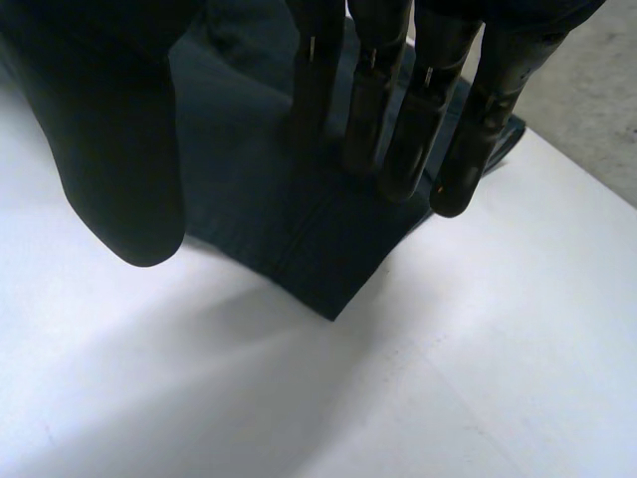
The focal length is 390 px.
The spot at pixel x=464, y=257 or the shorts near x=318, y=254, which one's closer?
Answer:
The shorts near x=318, y=254
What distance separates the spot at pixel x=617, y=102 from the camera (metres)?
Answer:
Roughly 0.548 metres
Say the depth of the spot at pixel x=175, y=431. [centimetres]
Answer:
Roughly 14.3 centimetres
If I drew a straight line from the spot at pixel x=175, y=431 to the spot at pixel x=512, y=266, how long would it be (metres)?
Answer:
Roughly 0.266 metres
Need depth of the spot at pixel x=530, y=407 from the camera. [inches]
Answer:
Roughly 8.4 inches
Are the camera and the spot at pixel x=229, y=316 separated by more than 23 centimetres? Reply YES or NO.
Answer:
NO
